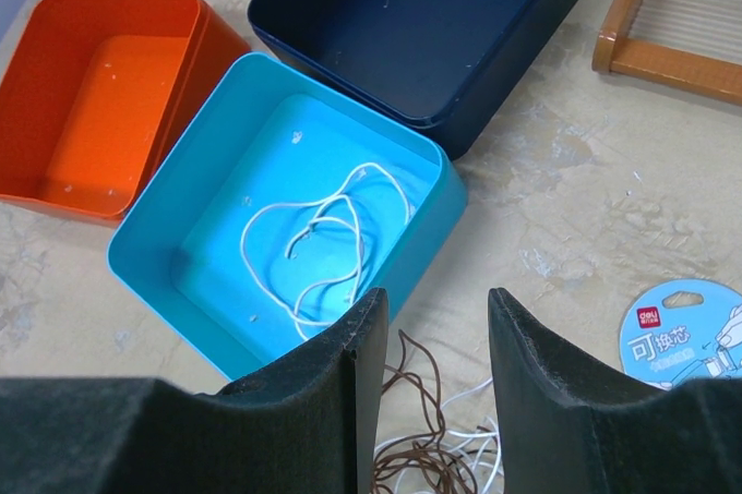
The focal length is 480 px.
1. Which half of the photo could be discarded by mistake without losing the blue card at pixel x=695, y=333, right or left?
left
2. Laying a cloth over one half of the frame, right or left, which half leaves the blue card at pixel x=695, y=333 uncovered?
left
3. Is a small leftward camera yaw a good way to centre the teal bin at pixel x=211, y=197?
yes
